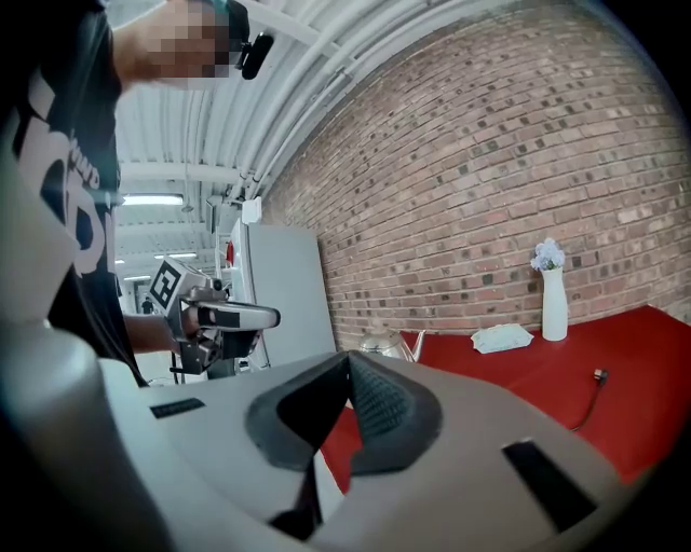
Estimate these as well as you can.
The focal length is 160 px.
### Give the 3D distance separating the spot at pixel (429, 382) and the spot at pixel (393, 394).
0.018 metres

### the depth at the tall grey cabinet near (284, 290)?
0.962 metres

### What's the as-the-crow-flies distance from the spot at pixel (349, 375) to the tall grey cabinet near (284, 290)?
0.946 metres

